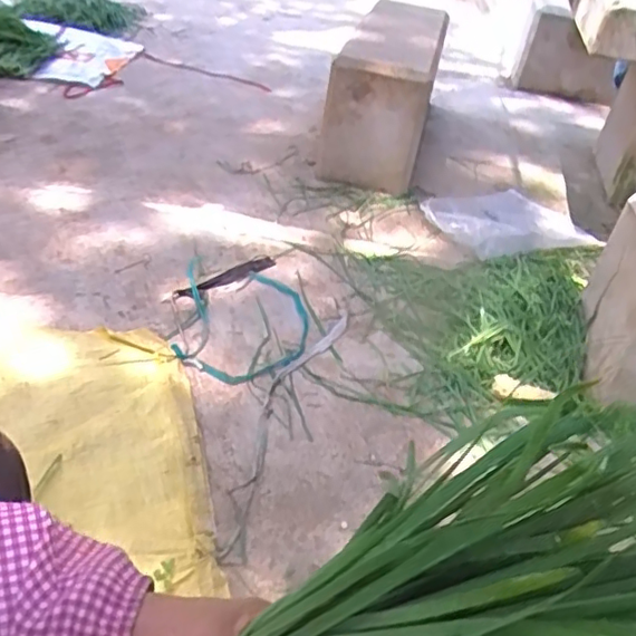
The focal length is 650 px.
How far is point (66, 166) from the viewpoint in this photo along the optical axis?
172.5cm

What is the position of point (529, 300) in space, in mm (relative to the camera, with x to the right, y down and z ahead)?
(394, -32, 1215)

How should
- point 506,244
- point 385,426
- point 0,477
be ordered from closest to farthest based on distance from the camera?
point 0,477 → point 385,426 → point 506,244

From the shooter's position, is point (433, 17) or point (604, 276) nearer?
point (604, 276)

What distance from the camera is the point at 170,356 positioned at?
44.59 inches

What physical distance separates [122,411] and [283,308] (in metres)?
0.420

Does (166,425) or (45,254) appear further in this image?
(45,254)

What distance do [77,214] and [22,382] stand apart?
58.6 cm

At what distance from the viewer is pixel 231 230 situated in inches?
61.45

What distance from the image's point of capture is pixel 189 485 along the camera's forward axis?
0.920m

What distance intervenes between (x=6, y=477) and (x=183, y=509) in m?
0.519

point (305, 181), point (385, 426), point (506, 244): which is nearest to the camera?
point (385, 426)

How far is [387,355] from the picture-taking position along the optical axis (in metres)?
1.216

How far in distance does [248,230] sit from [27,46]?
1.403 metres

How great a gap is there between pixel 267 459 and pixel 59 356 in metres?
0.388

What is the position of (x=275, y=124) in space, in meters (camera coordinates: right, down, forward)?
(-0.150, -0.678, 2.281)

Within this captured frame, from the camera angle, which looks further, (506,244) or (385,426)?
(506,244)

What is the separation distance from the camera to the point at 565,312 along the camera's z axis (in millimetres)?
1221

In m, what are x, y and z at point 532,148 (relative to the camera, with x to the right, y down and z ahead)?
(0.765, -0.602, 2.320)

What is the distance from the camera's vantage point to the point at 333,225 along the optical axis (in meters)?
1.687

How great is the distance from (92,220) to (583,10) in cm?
134.5

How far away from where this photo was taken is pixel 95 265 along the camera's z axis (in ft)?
4.394

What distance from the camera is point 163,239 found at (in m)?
1.485
